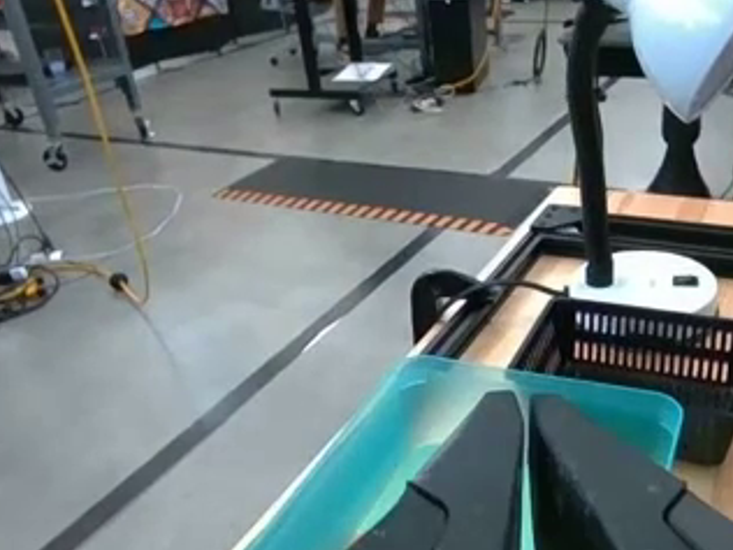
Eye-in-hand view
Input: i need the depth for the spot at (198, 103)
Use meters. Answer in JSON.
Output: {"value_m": 5.099}
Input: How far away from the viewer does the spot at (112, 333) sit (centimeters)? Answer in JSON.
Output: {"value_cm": 257.3}
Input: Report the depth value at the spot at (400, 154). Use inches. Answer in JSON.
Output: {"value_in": 147.1}
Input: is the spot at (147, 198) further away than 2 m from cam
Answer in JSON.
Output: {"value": true}
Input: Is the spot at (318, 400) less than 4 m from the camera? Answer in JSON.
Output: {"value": true}
